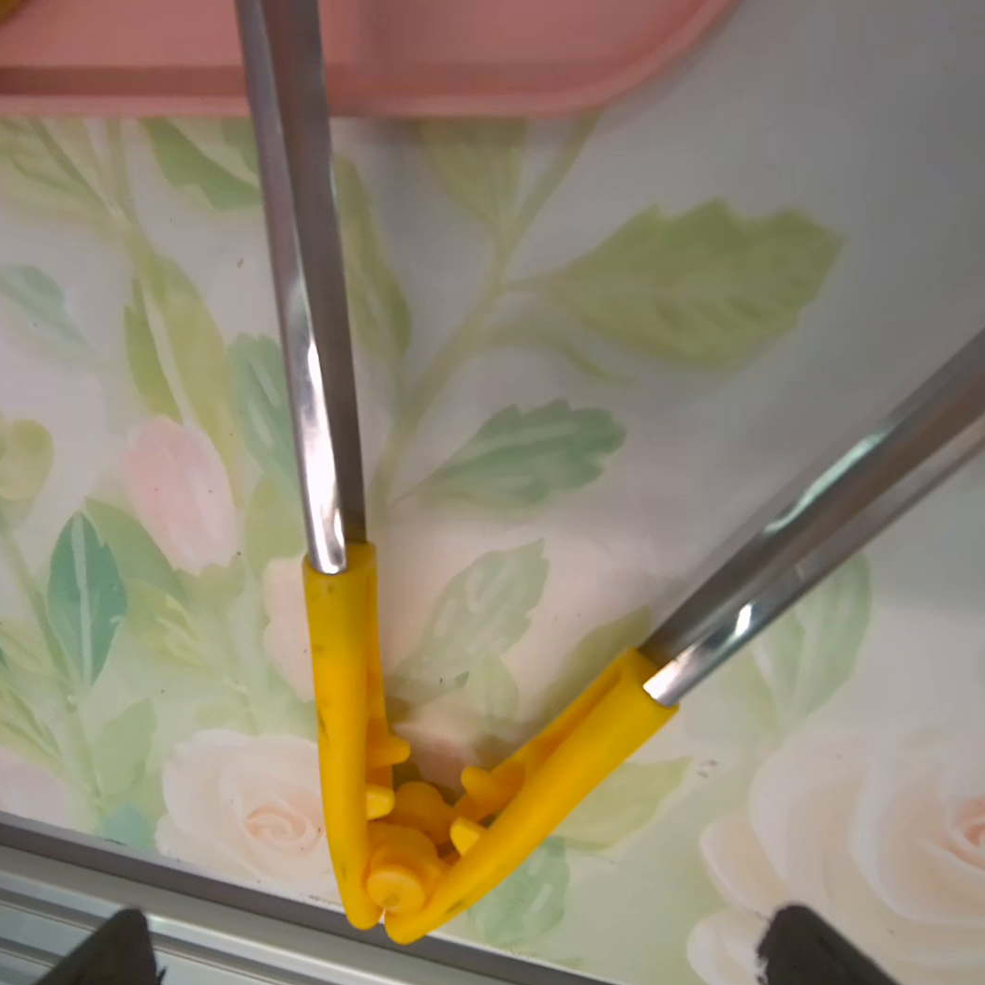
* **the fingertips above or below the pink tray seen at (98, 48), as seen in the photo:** below
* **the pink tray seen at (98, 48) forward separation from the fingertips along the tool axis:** 0.09 m
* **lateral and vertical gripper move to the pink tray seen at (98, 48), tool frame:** left 0.07 m and up 0.12 m
